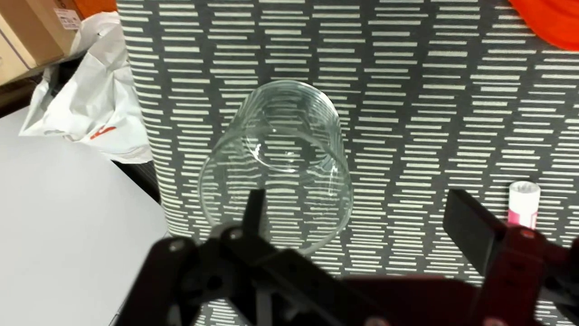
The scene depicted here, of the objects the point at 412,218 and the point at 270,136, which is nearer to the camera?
the point at 270,136

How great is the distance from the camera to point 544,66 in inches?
8.28

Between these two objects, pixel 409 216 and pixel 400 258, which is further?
pixel 400 258

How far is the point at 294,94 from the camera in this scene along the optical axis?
0.729ft

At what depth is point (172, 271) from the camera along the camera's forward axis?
0.311 ft

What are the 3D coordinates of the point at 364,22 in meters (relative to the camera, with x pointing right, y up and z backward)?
(0.045, 0.088, -0.207)

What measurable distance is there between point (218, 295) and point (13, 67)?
2.435 ft

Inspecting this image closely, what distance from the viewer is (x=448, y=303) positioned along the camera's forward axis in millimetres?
86

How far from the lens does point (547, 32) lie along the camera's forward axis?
19.5cm

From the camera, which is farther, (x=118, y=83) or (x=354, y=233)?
(x=118, y=83)

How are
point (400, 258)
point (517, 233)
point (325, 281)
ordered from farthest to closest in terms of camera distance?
point (400, 258), point (517, 233), point (325, 281)

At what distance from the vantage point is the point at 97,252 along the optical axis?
74.7 centimetres

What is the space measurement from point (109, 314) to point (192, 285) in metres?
0.77

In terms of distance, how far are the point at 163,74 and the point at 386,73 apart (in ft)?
0.50

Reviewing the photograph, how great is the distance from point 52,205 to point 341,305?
0.81 meters

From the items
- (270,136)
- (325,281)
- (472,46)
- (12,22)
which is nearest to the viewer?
(325,281)

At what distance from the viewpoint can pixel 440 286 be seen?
9.2cm

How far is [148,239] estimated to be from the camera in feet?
2.86

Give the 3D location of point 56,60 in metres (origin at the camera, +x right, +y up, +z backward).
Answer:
(-0.478, 0.209, -0.673)

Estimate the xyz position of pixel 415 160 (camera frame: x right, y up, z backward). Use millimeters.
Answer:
(92, 3, -250)

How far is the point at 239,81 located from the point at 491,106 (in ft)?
0.57

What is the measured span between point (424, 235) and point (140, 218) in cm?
78.7

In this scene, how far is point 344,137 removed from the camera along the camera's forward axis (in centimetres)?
24.7
